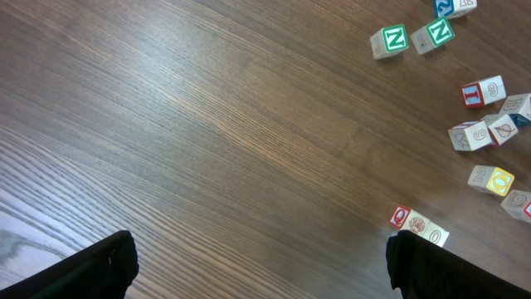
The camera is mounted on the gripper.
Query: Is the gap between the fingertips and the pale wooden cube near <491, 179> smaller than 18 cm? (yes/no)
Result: no
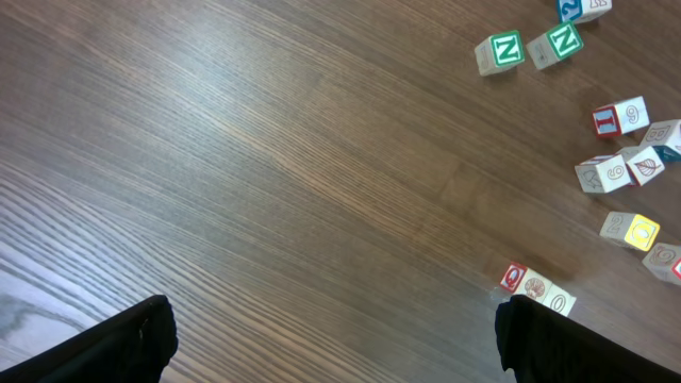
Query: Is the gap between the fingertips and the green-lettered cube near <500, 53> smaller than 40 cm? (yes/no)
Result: yes
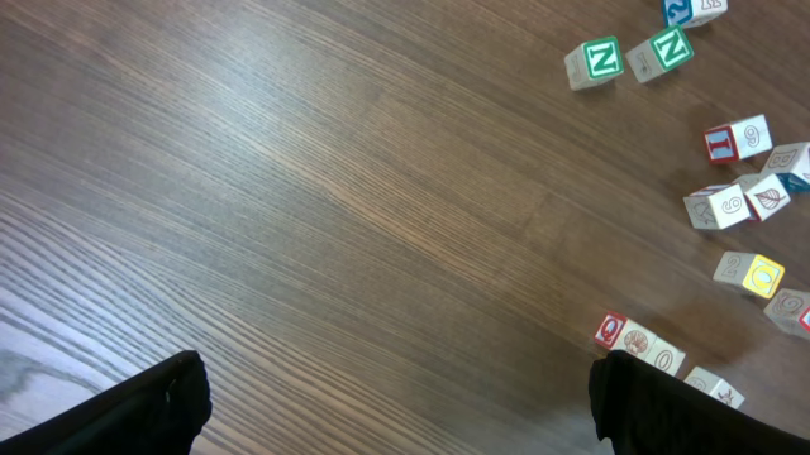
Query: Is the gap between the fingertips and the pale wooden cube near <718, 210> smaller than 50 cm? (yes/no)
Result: yes
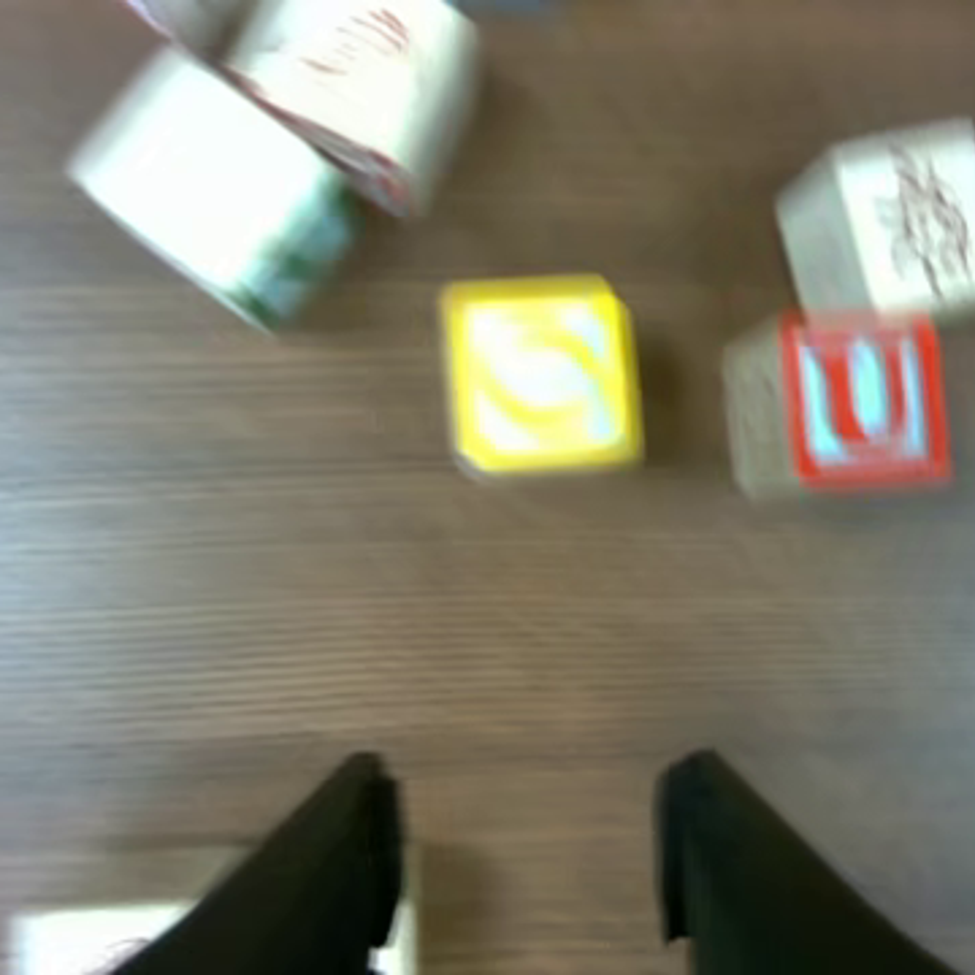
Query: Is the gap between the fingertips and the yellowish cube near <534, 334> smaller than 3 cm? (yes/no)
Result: no
